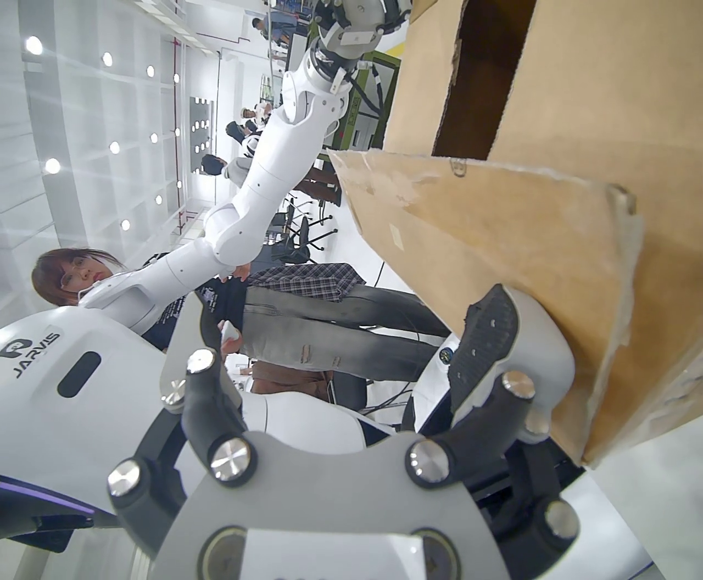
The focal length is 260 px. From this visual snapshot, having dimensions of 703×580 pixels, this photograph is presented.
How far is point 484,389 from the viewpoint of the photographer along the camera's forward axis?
7.1 cm

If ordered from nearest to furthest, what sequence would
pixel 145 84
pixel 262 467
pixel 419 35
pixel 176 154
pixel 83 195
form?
pixel 262 467 < pixel 419 35 < pixel 83 195 < pixel 145 84 < pixel 176 154

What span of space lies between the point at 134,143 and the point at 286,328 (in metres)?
6.32

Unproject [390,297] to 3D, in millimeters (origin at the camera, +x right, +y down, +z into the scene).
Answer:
(182, 67, 1004)

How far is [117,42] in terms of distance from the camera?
400.9 cm

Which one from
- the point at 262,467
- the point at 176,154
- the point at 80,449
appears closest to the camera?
the point at 262,467

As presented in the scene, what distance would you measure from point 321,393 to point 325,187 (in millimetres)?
2405

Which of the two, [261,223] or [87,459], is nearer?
[87,459]

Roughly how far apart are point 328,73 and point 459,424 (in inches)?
16.74

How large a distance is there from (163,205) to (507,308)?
7.39 meters

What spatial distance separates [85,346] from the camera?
1.102 ft

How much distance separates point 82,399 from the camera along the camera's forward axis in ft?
0.98

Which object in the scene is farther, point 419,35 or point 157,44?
point 157,44

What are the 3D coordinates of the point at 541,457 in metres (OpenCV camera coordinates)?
(0.054, 0.048, 0.066)

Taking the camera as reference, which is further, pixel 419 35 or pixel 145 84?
pixel 145 84

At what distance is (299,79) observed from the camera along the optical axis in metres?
0.38

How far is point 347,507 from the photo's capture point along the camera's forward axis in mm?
50

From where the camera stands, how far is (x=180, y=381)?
79 millimetres

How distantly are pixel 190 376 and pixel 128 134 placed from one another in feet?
22.24

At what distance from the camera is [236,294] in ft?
2.95

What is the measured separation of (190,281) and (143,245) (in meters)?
6.26

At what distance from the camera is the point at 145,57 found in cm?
468.4

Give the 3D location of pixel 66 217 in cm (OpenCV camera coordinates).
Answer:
(-434.3, -99.3, 386.0)
